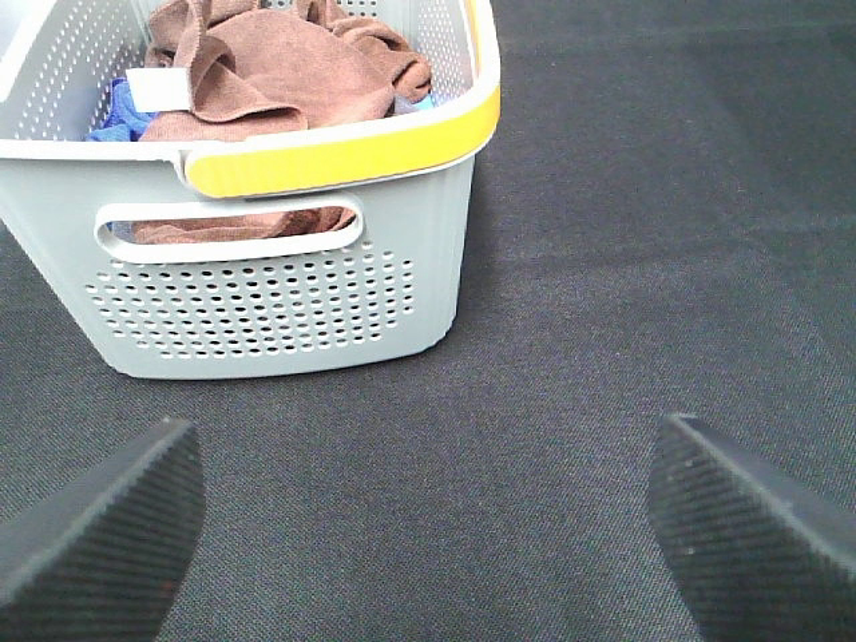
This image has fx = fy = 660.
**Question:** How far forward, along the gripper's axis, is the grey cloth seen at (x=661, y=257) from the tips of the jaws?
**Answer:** approx. 36.1cm

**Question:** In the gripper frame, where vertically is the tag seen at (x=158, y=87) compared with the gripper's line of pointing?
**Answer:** up 4.4cm

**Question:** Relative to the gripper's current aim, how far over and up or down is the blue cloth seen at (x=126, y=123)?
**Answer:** left 20.4cm, up 1.7cm

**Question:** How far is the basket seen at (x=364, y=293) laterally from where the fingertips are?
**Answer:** left 3.0cm

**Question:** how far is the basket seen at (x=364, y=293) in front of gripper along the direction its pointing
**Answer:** approx. 23.5cm

